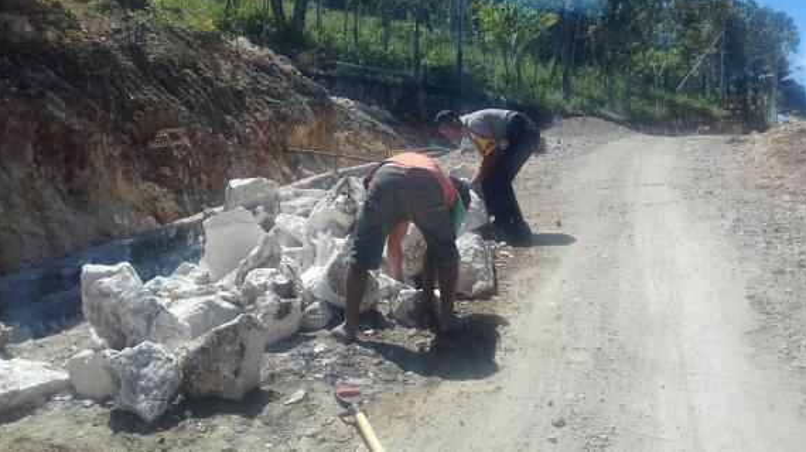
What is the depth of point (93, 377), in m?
5.355
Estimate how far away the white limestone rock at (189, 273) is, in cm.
748.4
